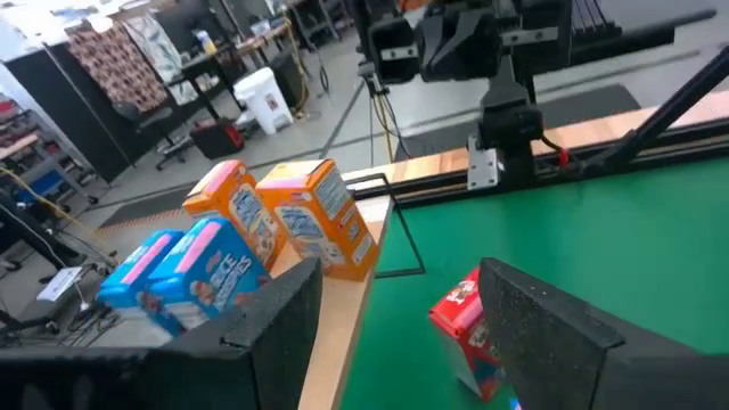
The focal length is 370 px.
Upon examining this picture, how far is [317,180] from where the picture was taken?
31.6 cm

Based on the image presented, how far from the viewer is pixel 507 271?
0.09 metres

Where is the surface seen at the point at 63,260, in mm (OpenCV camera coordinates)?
(-2389, 405, 2861)

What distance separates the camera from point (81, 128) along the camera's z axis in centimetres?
426.9

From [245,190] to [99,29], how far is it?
17.682 ft

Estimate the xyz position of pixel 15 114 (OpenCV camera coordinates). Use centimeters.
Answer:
(-396.6, -106.0, 411.3)

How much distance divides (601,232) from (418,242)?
10.22 inches

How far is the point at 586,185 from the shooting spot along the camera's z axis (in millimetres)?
567

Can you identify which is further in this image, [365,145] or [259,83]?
[259,83]

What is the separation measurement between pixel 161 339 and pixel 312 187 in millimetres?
198

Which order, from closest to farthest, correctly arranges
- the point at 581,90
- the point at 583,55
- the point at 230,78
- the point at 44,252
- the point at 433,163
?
the point at 433,163 → the point at 583,55 → the point at 581,90 → the point at 44,252 → the point at 230,78

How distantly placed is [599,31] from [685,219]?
53.7cm

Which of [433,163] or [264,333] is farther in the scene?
[433,163]

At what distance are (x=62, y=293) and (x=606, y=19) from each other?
3.41 m

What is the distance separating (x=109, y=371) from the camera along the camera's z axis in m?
0.04

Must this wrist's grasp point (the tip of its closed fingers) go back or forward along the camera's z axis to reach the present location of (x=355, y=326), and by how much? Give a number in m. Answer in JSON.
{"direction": "forward", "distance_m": 0.225}

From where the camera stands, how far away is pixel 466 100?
9.751 feet

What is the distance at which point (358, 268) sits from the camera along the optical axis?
365mm

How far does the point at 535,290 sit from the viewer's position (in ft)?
0.27

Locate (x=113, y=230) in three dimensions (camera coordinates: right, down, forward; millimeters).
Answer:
(-2426, 210, 3485)

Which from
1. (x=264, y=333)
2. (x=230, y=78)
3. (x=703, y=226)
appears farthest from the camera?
(x=230, y=78)

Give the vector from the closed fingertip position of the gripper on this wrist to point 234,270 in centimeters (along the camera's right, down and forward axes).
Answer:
(-12.5, 3.4, 20.7)

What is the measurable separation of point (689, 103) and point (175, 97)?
5210 millimetres

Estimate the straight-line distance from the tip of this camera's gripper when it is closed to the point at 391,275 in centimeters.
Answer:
47.2

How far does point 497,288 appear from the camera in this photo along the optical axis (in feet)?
0.30

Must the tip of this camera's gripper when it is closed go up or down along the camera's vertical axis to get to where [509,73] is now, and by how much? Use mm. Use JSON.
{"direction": "up", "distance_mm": 218}

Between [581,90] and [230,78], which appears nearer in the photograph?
[581,90]
